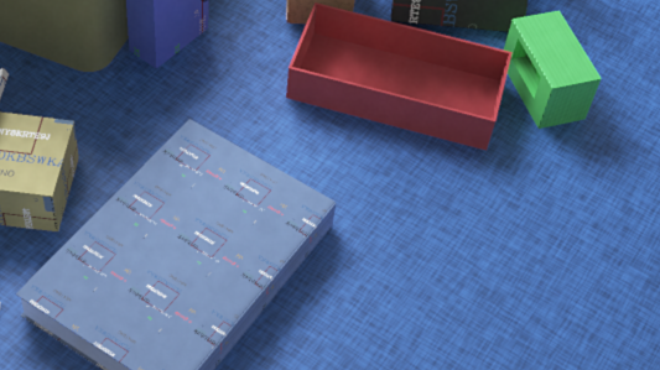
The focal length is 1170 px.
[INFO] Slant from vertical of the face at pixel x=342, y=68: 90°
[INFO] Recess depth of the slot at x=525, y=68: 12mm
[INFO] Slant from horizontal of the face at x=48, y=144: 0°
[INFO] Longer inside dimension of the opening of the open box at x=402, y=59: 149mm
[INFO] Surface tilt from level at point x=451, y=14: 59°
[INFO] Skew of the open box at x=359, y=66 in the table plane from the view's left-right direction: 15°
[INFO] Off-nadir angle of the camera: 38°
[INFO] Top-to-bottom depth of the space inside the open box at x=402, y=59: 30mm
